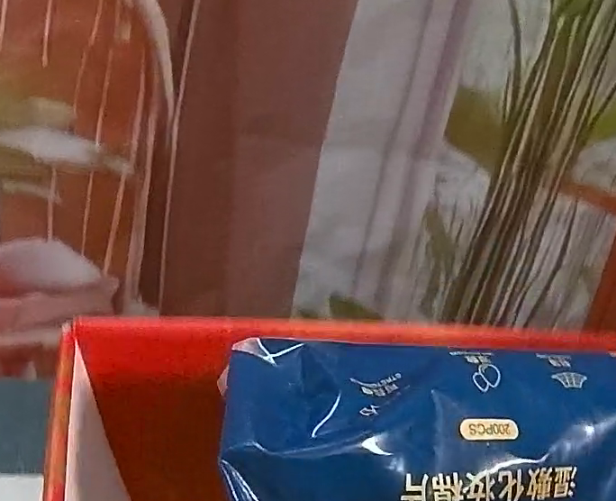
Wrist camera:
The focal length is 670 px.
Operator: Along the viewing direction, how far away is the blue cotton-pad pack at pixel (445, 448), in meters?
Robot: 0.153 meters.
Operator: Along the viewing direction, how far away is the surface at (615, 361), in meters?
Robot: 0.183 meters.
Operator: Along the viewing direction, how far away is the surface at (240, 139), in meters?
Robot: 0.481 meters.
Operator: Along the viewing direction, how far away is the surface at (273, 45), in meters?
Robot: 0.451 meters.
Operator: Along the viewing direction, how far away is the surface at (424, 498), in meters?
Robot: 0.146 meters.
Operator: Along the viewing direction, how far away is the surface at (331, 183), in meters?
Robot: 0.515 meters.
